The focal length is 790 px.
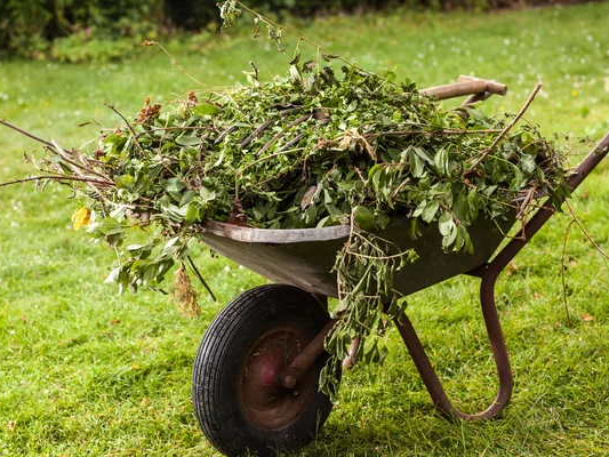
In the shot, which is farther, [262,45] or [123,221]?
[262,45]

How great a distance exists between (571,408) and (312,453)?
920 mm

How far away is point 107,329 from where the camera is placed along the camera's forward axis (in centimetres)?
342

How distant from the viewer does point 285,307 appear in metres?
2.39

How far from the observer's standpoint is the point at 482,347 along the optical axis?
10.3 feet

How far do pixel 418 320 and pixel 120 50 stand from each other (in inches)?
314

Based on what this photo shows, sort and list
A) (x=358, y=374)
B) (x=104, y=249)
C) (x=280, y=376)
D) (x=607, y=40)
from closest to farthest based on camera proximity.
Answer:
(x=280, y=376), (x=358, y=374), (x=104, y=249), (x=607, y=40)

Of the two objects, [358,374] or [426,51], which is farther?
[426,51]

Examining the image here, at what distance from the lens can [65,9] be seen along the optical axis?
11.1m

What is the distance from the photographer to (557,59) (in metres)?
8.53

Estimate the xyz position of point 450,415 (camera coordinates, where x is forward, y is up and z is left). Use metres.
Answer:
(2.61, -0.62, -0.48)

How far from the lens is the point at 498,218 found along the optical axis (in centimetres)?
225

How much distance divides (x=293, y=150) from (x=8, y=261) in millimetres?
2611

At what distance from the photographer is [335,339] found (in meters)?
2.18

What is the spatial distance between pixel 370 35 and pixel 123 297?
7.70 metres

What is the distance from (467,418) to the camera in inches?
103

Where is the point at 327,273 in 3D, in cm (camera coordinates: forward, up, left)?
(207, -12, -6)

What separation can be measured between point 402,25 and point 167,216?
984 cm

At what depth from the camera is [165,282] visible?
3977mm

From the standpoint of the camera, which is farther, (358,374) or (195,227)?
(358,374)

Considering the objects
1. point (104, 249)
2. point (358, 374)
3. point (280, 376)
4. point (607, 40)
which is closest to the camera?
point (280, 376)

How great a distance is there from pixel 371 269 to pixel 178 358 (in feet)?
4.63

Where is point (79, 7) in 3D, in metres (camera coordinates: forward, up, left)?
(10.95, 3.09, 3.14)
